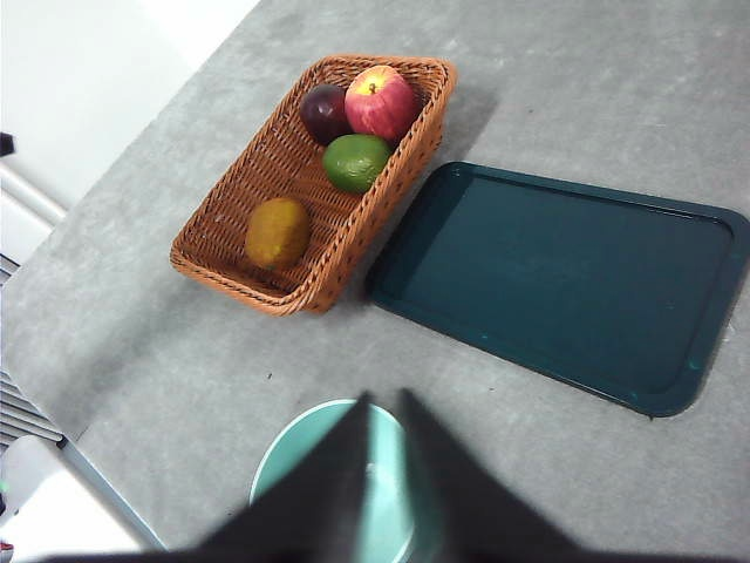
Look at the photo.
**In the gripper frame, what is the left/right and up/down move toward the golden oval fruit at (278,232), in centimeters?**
Shift 9.6 cm to the left and 6.1 cm down.

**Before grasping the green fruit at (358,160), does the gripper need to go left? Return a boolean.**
true

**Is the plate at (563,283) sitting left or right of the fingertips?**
It's right for the plate at (563,283).

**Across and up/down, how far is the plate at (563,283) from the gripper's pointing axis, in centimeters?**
To line the gripper up with the plate at (563,283) in its own frame, it should move 13.4 cm to the right and 7.4 cm down.

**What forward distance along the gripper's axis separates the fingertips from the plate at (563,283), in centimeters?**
The plate at (563,283): 26.6 cm.

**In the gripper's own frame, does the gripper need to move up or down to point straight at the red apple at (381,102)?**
The gripper should go up.

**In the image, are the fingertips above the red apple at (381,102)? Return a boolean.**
False.

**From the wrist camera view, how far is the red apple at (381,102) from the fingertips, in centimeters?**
The red apple at (381,102) is 40.9 cm away.

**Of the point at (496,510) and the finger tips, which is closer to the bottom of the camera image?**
The point at (496,510) is nearer the bottom of the camera image than the finger tips.

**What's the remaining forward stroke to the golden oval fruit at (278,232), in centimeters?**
It's 35.8 cm.

